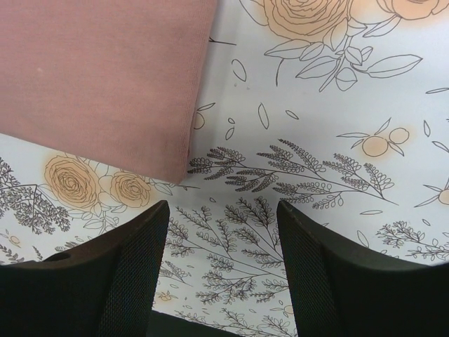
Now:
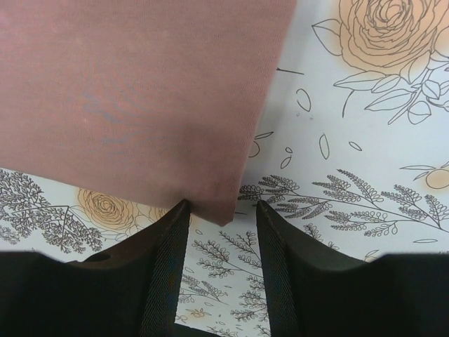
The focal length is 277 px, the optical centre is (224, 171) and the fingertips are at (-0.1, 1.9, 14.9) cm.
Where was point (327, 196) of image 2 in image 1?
[272, 168]
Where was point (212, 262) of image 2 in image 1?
[172, 240]
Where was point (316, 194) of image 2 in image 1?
[261, 165]
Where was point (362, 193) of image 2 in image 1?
[305, 163]
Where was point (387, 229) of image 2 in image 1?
[333, 201]
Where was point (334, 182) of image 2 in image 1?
[278, 153]
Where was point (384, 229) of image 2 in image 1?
[330, 201]
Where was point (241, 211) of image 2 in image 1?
[194, 185]
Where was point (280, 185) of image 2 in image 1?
[227, 157]
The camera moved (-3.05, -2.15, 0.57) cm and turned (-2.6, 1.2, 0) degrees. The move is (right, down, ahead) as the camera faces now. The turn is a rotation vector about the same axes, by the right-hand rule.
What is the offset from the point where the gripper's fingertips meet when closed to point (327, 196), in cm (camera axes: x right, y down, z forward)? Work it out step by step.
Match in image 1: (272, 168)
Lens distortion: small
With the camera's turn undone = (272, 168) rotated by (2.6, -1.2, 0) degrees = (266, 155)
Disparity in x = 266 - 327 = -61 px
Pixels from centre = 266 - 224 = 42 px
Depth = (focal length · move right - pixels from centre · move ahead) / disparity = (277 · (-3.05) - 42 · 0.57) / (-61) = (-844.85 - 23.94) / (-61) = -868.79 / (-61) = 14.2 cm
Right of the camera = (x - centre x) · depth / focal length = (327 - 224) · 14.2 / 277 = 5.3 cm
Down from the camera = (y - centre y) · depth / focal length = (196 - 171) · 14.2 / 277 = 1.3 cm
Offset = (right, down, depth) - fingertips = (5.3, 1.3, 14.2) - (-0.1, 1.9, 14.9) = (5.4, -0.6, -0.7) cm
Would the fingertips close on that exact spot? no
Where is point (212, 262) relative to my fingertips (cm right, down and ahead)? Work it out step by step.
Match in image 1: (172, 240)
Lens distortion: small
With the camera's turn undone = (172, 240) rotated by (2.6, -1.2, 0) degrees = (167, 227)
Disparity in x = 167 - 212 = -45 px
Pixels from centre = 167 - 224 = -57 px
Depth = (focal length · move right - pixels from centre · move ahead) / disparity = (277 · (-3.05) - (-57) · 0.57) / (-45) = (-844.85 - (-32.49)) / (-45) = -812.36 / (-45) = 18.1 cm
Right of the camera = (x - centre x) · depth / focal length = (212 - 224) · 18.1 / 277 = -0.8 cm
Down from the camera = (y - centre y) · depth / focal length = (262 - 171) · 18.1 / 277 = 5.9 cm
Offset = (right, down, depth) - fingertips = (-0.8, 5.9, 18.1) - (-0.1, 1.9, 14.9) = (-0.7, 4.0, 3.2) cm
Would the fingertips close on that exact spot? no
